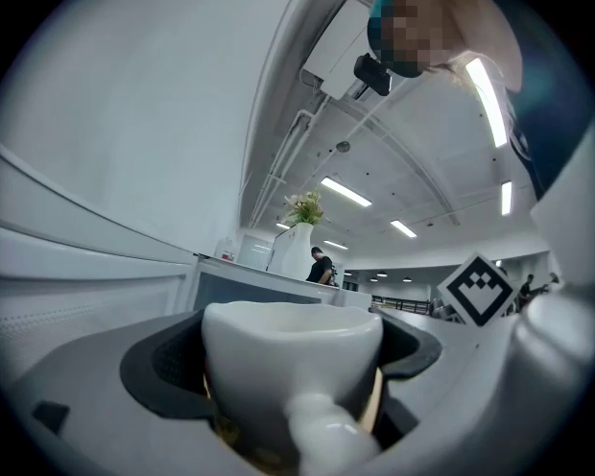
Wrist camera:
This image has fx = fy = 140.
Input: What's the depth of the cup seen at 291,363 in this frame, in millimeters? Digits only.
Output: 53
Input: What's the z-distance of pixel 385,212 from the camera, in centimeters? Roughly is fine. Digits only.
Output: 434
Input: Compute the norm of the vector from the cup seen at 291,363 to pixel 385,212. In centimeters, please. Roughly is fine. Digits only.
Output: 524
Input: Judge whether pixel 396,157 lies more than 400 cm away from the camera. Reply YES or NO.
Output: NO
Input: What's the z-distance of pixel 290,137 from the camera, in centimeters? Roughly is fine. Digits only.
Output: 181
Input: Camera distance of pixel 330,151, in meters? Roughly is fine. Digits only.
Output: 2.88
